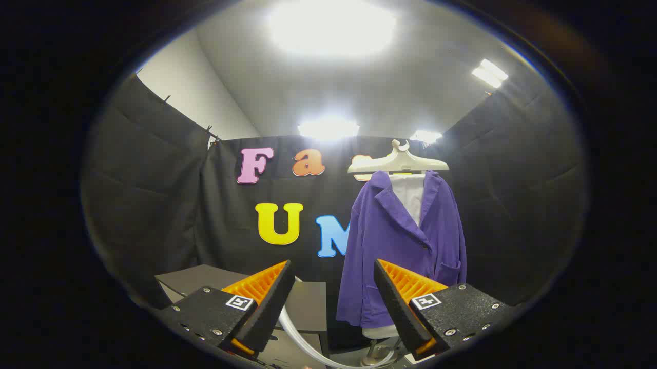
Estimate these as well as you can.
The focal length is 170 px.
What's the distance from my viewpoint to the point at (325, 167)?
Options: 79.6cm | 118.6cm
118.6cm
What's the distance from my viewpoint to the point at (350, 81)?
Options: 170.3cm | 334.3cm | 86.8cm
170.3cm
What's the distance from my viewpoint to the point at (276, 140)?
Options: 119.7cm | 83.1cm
119.7cm
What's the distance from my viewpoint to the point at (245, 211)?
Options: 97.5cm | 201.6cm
97.5cm
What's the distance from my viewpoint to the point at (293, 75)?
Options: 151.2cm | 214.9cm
151.2cm
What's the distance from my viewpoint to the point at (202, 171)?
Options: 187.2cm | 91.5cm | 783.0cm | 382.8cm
91.5cm
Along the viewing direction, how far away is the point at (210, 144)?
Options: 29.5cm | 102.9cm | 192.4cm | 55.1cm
102.9cm
